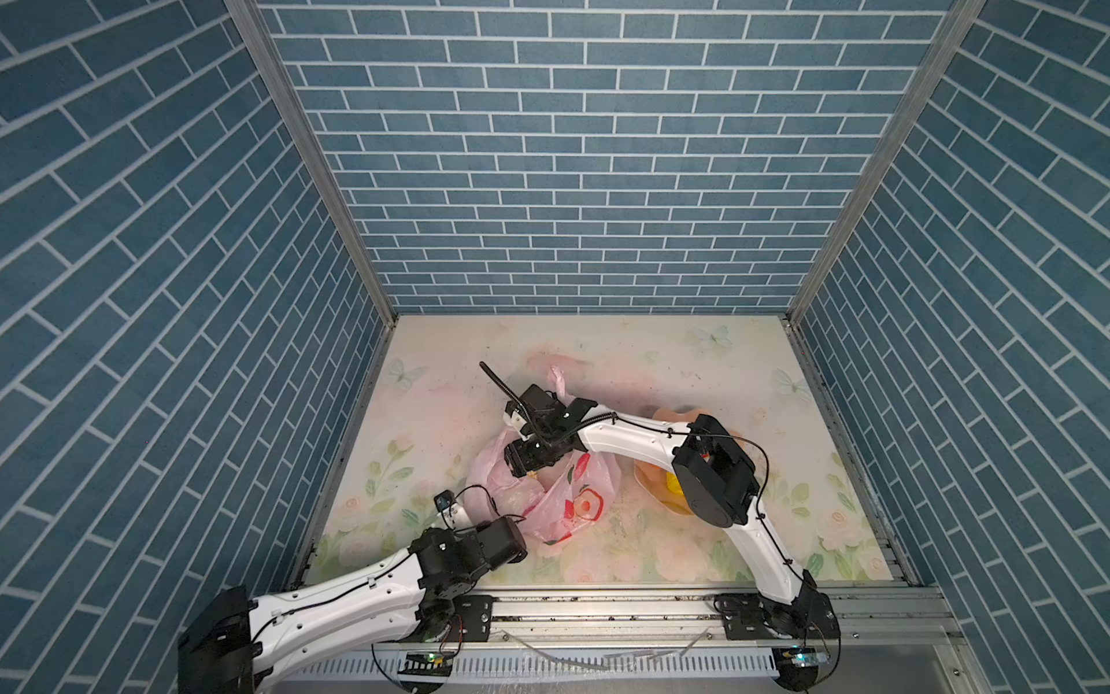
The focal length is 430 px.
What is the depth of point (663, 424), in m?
0.608
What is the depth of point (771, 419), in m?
1.032
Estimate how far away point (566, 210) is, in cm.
101.0
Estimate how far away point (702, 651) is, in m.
0.731
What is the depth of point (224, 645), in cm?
47.1
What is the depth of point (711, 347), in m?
1.175
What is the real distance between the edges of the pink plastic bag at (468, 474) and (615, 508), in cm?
28.3
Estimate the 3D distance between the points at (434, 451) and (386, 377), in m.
0.273
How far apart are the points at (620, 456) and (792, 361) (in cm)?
74.2
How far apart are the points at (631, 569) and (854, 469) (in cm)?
58.9
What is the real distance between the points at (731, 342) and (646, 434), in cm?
68.3
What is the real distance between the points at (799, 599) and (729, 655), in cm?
18.0
